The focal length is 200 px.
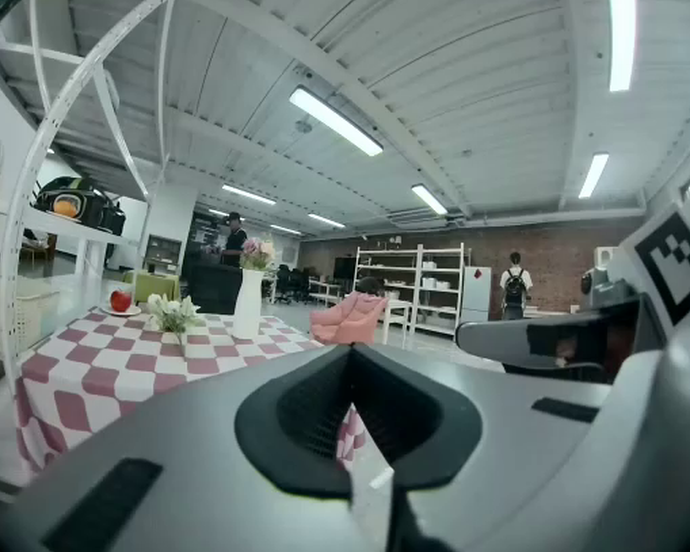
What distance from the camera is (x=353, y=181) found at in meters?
3.684

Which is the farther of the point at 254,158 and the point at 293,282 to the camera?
the point at 293,282

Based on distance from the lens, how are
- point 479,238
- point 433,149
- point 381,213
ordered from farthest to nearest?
1. point 381,213
2. point 479,238
3. point 433,149

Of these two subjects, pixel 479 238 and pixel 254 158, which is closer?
pixel 254 158

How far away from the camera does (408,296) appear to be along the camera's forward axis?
4990mm

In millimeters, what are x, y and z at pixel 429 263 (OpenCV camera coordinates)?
(1925, -250, 4479)

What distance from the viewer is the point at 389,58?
1150 millimetres

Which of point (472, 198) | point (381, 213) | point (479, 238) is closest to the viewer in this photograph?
point (472, 198)

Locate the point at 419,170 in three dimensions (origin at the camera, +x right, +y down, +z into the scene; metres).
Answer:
(1.234, -1.715, 2.946)

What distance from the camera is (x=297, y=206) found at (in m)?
5.379

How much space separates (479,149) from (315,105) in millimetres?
2213

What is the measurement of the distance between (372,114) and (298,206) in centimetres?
403.0

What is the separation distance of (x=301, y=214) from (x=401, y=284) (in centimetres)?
336.3

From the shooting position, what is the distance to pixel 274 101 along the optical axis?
1.786 metres

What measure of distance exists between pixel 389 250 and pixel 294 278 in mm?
3019

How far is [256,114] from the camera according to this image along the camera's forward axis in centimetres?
201.3

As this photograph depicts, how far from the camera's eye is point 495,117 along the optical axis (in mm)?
1511

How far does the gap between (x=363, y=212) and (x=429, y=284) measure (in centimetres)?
260.9

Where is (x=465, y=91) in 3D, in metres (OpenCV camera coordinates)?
(1.184, -1.744, 1.310)

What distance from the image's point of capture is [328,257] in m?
6.725

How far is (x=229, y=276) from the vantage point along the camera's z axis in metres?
1.603

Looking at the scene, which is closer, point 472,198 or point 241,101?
point 241,101

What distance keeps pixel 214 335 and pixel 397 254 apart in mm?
5062
